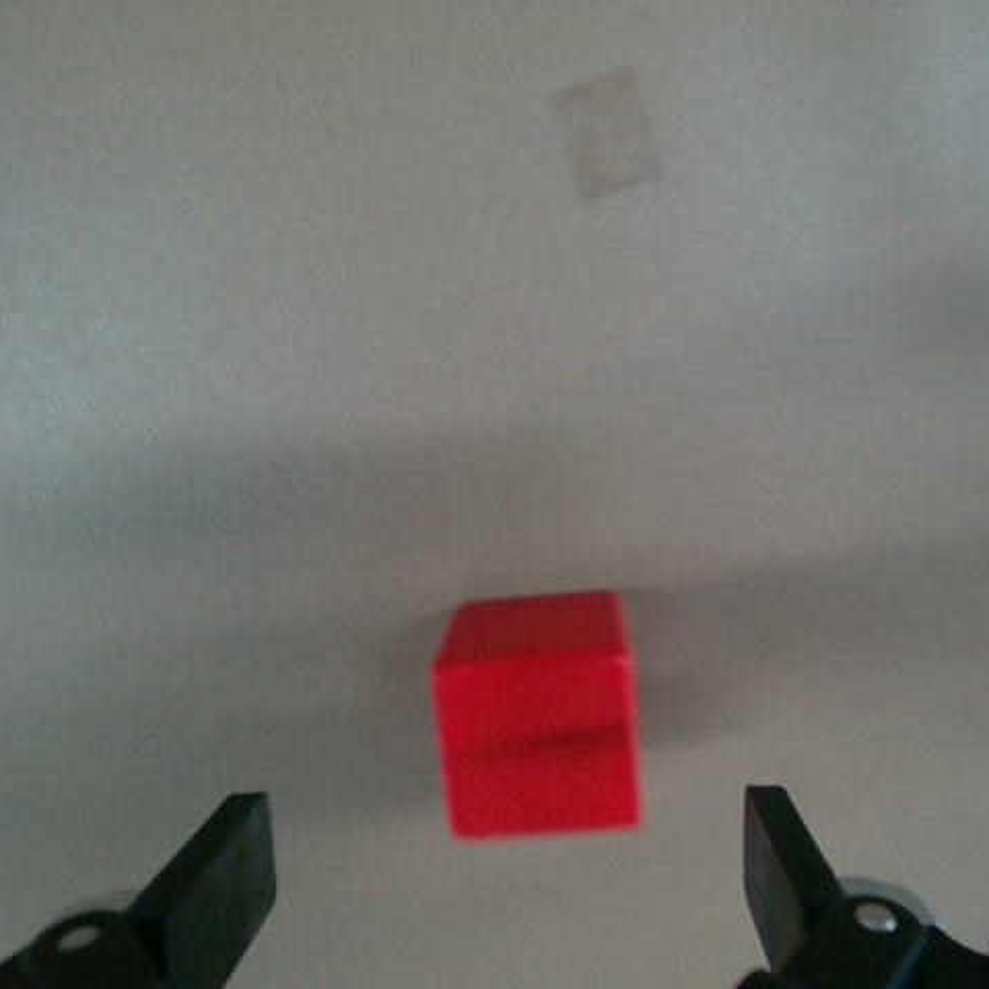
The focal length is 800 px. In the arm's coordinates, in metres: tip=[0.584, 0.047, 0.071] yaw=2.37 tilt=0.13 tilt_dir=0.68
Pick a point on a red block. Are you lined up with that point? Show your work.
Red block: at (530, 670)
Spot straight below the gripper: (523, 718)
Error right in the picture ≈ 0.002 m
Error up in the picture ≈ 0.013 m
Picture right, in the arm's axes = (cos(yaw), sin(yaw)) = (cos(2.37), sin(2.37)) = (-0.717, 0.697)
Picture up, in the arm's axes = (-sin(yaw), cos(yaw)) = (-0.697, -0.717)
Move = error right × picture right + error up × picture up = 0.002 × (-0.717, 0.697) + 0.013 × (-0.697, -0.717) = (-0.010, -0.008) m
Target = tip + move = (0.584, 0.047) + (-0.010, -0.008) = (0.574, 0.039) m
Length of the move = √((-0.010)² + (-0.008)²) = 0.013 m
Lined up (within 0.02 m)? 0.013 < 0.02, so yes
